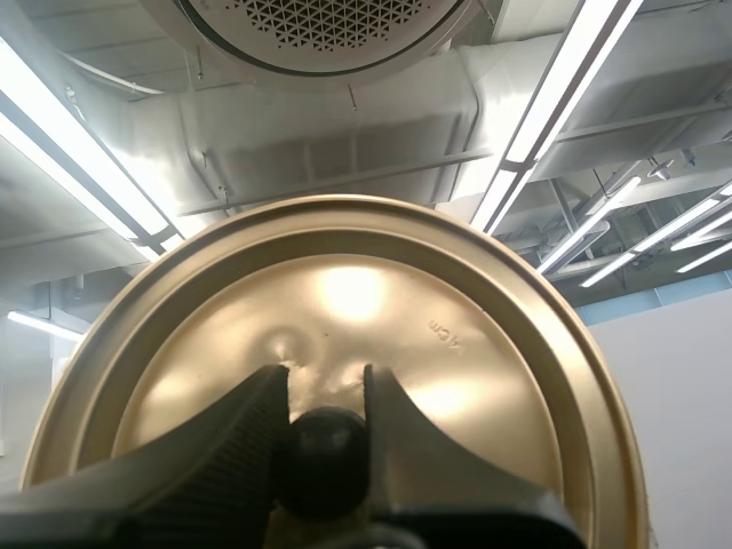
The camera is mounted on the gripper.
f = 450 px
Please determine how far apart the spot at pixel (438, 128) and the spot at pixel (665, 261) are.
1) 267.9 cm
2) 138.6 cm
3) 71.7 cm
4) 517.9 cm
4
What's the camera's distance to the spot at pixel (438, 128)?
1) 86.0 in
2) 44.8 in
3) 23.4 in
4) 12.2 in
1
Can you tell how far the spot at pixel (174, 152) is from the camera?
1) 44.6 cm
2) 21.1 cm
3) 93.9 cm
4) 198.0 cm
4
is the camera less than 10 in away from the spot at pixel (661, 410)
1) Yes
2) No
2
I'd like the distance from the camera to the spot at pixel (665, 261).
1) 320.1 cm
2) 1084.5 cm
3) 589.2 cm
3
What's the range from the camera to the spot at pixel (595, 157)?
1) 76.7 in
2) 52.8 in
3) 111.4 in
3
